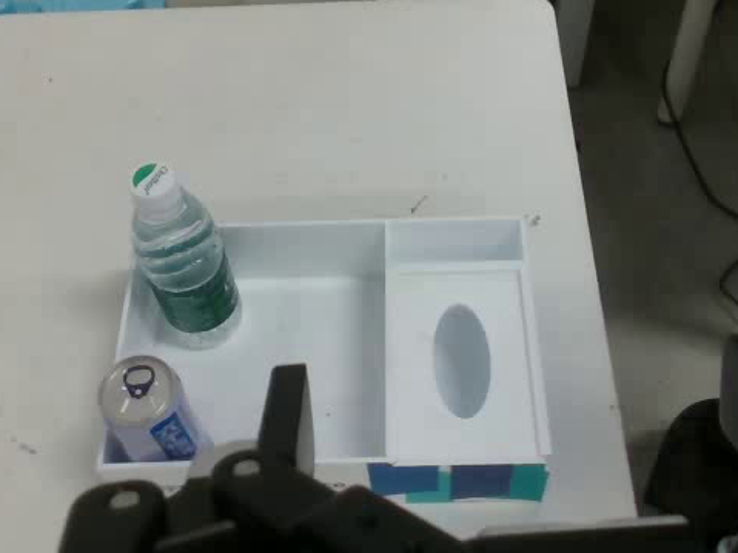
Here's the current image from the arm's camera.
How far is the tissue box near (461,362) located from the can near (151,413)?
about 21.2 cm
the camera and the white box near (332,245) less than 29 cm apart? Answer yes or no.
no
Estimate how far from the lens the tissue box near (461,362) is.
about 64.5 cm
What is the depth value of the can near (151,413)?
about 57.0 cm
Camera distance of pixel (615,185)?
about 158.5 cm
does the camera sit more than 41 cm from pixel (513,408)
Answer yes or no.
yes
